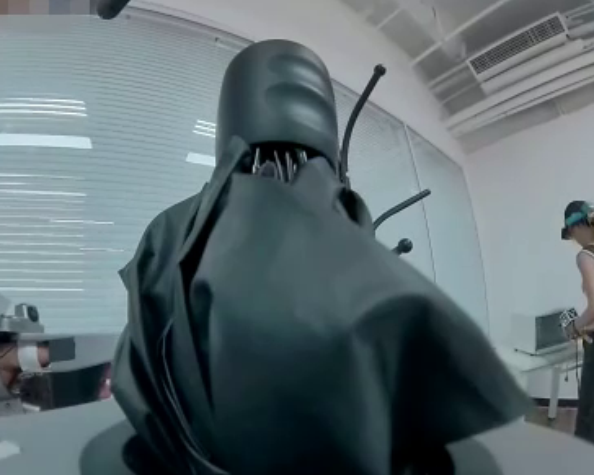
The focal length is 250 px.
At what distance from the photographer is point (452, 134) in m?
2.342

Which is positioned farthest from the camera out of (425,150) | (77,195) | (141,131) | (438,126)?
(438,126)

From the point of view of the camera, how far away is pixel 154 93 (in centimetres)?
70.0

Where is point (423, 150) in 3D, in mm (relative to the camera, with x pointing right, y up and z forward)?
(934, 660, 1705)

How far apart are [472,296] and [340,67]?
1771 mm

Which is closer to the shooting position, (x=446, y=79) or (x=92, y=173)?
(x=92, y=173)

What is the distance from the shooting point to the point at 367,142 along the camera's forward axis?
129.2 cm

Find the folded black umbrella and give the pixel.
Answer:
(294, 345)

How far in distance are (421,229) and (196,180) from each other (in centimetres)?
120.7

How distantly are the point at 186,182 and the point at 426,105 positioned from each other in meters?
2.371

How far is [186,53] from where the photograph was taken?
2.686 ft

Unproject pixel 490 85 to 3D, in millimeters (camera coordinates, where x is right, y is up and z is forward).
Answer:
(1770, 1459, 1798)

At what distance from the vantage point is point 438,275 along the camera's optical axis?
132.5 centimetres

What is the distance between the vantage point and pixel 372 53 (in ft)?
5.704

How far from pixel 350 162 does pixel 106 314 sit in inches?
43.55

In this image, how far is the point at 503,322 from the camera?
70.59 inches

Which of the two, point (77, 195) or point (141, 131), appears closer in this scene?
point (77, 195)

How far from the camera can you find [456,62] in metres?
2.124
